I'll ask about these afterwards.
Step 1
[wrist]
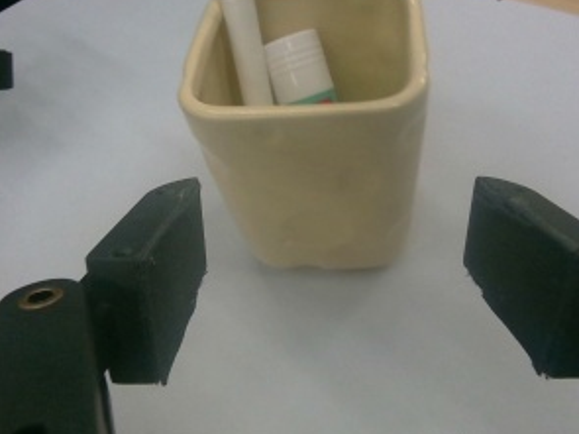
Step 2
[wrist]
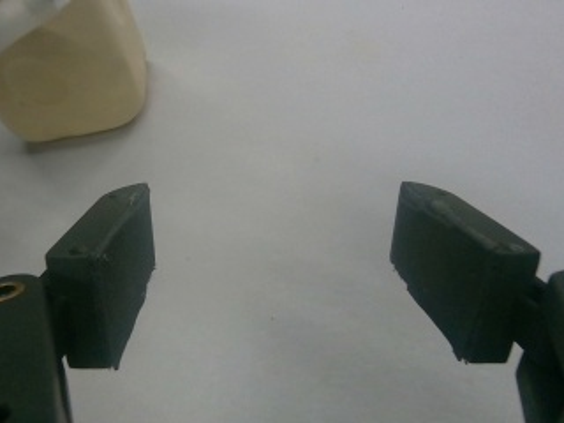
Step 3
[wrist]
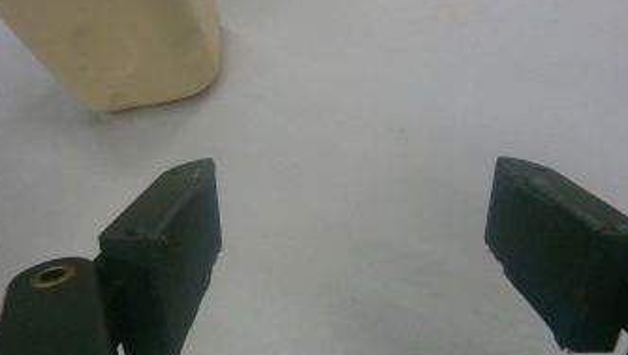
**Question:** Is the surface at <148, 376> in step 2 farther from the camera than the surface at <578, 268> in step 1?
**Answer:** yes

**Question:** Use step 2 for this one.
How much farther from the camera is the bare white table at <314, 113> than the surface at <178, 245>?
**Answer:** roughly 4.2 centimetres

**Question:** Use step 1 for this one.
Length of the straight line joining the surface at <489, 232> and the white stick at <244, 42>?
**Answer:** roughly 12.1 centimetres

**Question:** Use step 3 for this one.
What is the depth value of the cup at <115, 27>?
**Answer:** roughly 18.5 centimetres

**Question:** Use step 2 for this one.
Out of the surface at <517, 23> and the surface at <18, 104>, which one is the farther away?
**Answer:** the surface at <517, 23>

